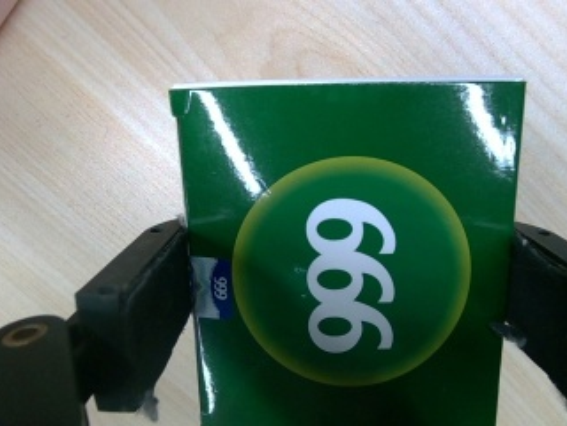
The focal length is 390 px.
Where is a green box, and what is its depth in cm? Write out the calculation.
Position in the image: (351, 174)
Opposite edges: (192, 252), (507, 252)
Size in pixels = 507 - 192 = 315 px
Actual size ~ 7.0 cm
Distance from the camera = focal length * actual size / size in pixels = 390 * 7.0 / 315 = 8.7 cm
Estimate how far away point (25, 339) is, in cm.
6.3
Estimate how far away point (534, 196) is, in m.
0.158
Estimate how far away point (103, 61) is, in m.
0.152
